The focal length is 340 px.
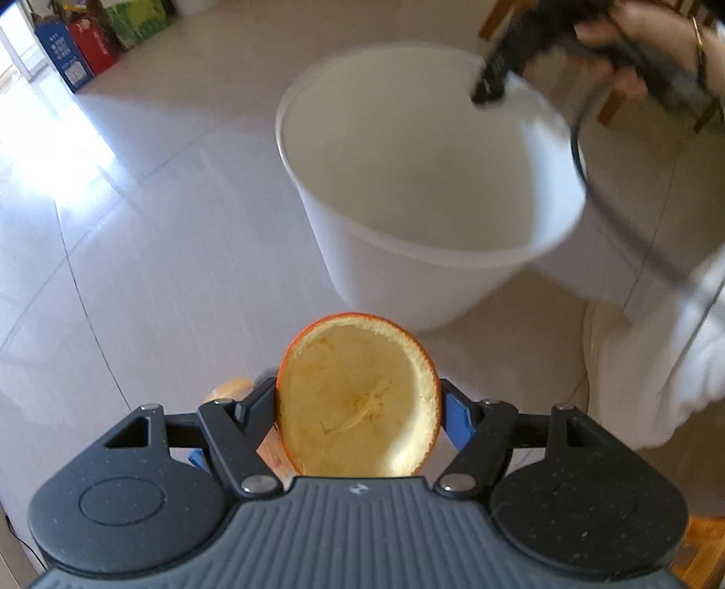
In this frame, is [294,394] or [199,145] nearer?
[294,394]

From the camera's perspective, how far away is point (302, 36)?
59.5cm

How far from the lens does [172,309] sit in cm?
39.6

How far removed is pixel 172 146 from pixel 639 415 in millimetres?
818

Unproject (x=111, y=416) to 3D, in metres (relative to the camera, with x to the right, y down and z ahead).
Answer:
(-0.339, 0.159, 0.350)

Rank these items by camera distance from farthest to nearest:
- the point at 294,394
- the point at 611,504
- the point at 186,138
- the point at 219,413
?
the point at 186,138, the point at 294,394, the point at 219,413, the point at 611,504

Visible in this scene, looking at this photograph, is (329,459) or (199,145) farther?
(199,145)

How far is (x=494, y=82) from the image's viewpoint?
215 millimetres

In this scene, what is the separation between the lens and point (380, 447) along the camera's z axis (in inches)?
4.84

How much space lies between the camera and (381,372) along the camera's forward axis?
0.13 metres

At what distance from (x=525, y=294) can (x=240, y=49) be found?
0.79 metres

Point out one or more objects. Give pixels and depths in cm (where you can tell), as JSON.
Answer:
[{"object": "paper cup", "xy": [228, 389]}, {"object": "floor", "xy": [158, 253], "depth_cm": 42.3}]

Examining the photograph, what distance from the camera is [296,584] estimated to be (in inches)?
1.41

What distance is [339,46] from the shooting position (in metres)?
0.57

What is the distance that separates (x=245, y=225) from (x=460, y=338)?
31.6 centimetres

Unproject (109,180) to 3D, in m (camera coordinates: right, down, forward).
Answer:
(-0.476, -0.228, 0.484)

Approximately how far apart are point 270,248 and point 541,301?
1.206 feet

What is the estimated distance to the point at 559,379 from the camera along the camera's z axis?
1.252 ft
